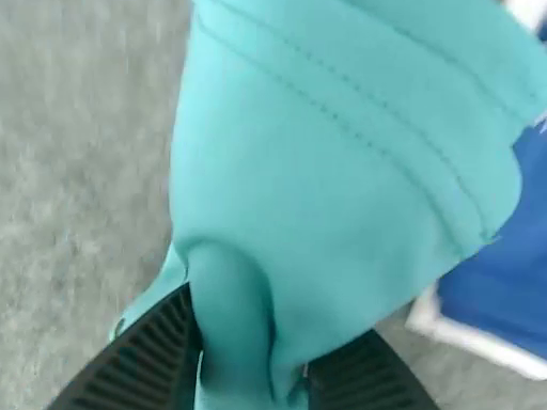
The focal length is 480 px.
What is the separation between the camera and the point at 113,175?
0.233 m

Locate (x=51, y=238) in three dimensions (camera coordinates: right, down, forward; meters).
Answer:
(-0.107, 0.016, 0.237)

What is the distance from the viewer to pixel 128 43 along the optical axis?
22.9 cm

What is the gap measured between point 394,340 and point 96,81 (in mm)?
186

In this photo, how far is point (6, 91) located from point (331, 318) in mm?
208

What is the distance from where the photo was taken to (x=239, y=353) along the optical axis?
0.110 meters

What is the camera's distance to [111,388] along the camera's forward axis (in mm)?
87

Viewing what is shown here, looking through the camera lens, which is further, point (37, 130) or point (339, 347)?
point (37, 130)

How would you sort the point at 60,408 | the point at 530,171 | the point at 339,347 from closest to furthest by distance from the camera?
the point at 60,408 < the point at 339,347 < the point at 530,171

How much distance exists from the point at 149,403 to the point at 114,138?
17.0 centimetres

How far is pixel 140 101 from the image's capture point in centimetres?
23.1

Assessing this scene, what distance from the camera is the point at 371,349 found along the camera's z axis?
101mm

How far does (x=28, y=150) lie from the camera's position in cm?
23.6

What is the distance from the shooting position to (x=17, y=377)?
0.240 m

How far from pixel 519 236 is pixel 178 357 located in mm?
144

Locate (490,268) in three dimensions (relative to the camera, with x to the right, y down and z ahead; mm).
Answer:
(84, 24, 184)

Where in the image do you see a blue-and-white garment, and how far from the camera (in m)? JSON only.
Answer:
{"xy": [535, 276], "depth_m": 0.181}
